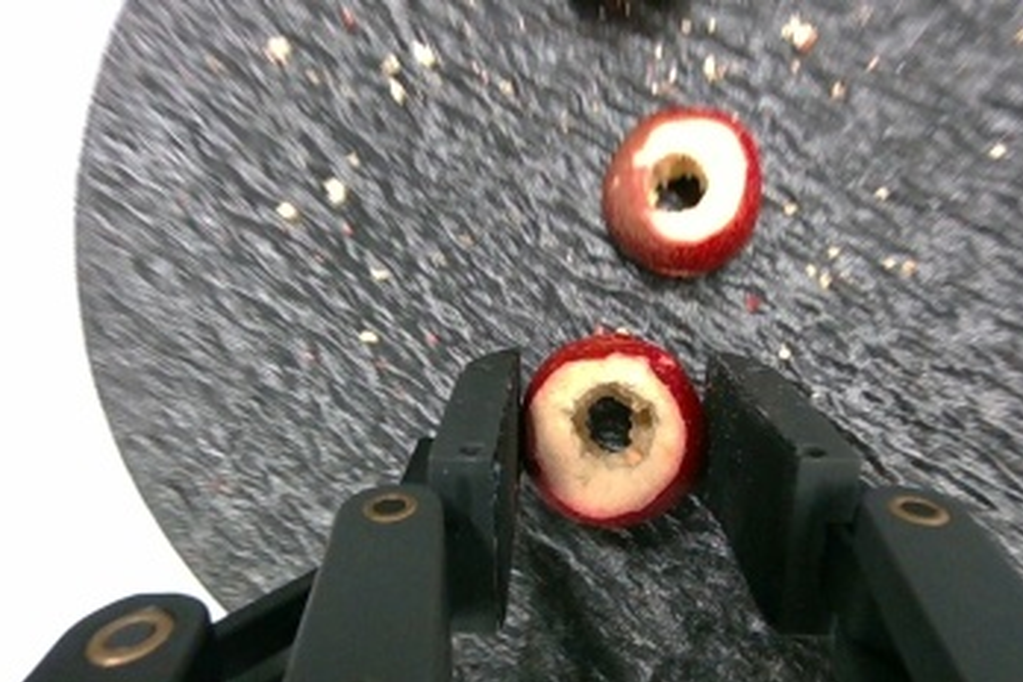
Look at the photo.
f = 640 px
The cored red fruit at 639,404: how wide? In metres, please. about 0.025 m
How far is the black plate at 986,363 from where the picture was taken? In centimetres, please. about 10.8 cm
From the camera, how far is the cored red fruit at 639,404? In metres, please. about 0.091 m
